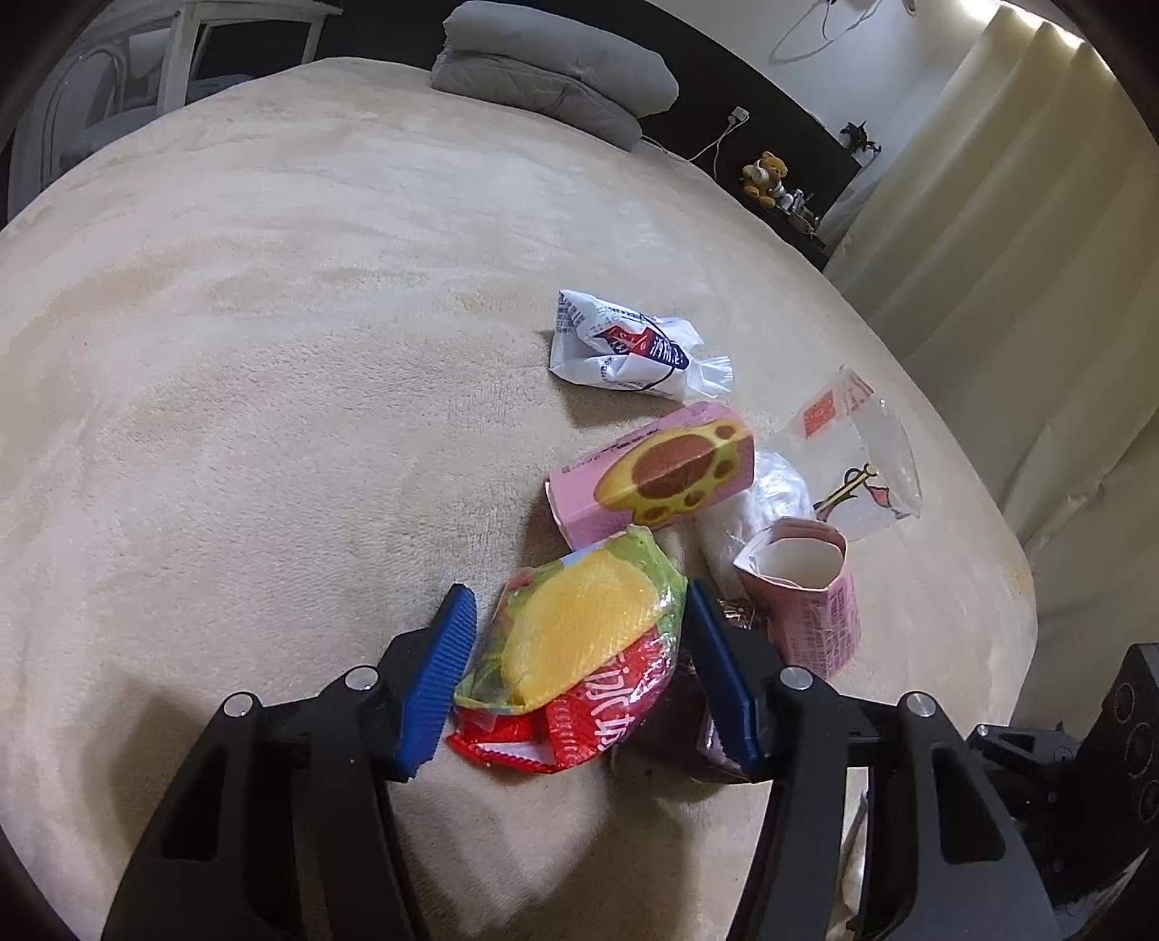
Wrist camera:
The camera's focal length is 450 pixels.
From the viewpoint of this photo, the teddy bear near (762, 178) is 1482 mm away.
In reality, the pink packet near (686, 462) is 29 mm wide.
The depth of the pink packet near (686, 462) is 120 mm.
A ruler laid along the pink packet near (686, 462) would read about 61 mm.
